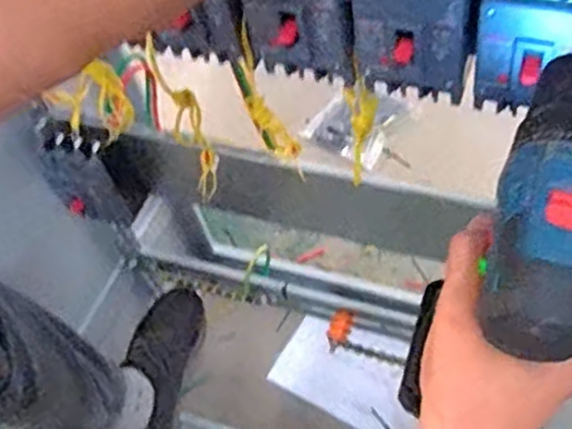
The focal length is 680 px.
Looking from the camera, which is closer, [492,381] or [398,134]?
[492,381]

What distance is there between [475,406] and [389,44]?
25.5 centimetres

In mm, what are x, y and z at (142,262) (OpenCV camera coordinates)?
(-221, 74, 1107)

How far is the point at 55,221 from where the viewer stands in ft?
3.41

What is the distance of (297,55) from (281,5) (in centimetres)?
4.9

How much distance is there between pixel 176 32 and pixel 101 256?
2.060ft

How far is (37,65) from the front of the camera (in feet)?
0.90

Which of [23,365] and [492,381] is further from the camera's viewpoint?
[23,365]

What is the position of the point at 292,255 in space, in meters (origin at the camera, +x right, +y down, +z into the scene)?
(0.019, 0.083, 1.404)

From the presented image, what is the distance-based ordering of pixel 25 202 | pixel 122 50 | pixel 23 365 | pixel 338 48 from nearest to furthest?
1. pixel 338 48
2. pixel 23 365
3. pixel 122 50
4. pixel 25 202

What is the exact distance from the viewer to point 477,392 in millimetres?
299

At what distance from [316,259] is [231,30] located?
36.29 inches

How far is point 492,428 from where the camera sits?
0.30 meters

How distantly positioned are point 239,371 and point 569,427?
599mm

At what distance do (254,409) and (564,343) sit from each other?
1.04 m

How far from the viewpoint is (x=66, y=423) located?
0.80 m

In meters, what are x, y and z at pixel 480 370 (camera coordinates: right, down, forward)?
(0.088, 0.070, 0.299)

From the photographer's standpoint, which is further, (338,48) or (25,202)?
(25,202)

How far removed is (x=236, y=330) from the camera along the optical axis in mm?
1293

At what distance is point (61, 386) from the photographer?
758 mm

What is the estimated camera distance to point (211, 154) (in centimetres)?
64.9

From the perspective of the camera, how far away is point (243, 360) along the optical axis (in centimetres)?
127.8

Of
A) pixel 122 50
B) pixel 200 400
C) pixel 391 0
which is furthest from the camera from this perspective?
pixel 200 400
